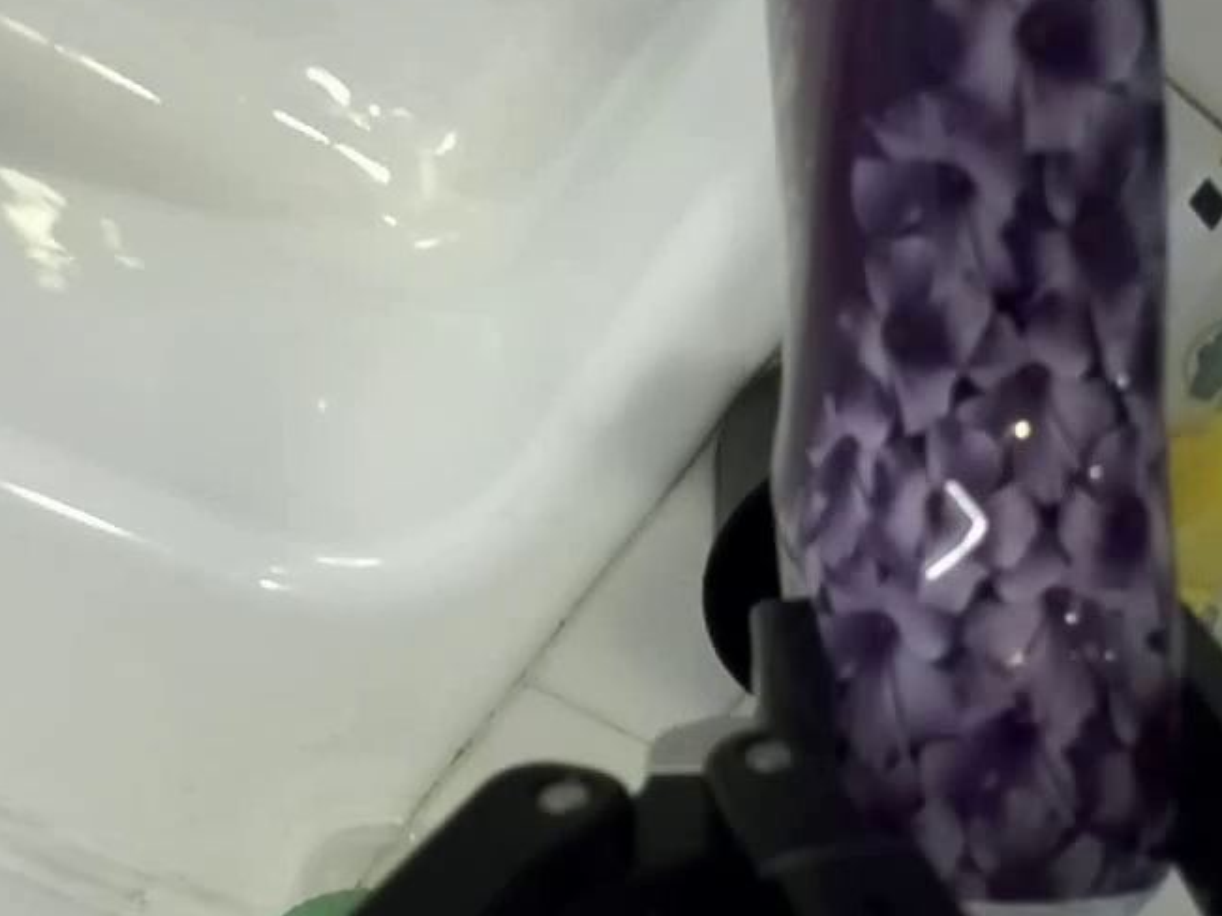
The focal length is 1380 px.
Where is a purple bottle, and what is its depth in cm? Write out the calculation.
Position in the image: (969, 77)
Edges: (786, 377), (1161, 367)
Span in pixels = √((1161 − 786)² + (377 − 367)²) = 375 px
Actual span ≈ 4.0 cm
Depth = focal length × actual span / span in pixels = 1380 × 4.0 / 375 = 14.7 cm
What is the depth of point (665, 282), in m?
0.330
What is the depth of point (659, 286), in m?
0.331
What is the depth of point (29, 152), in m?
0.418
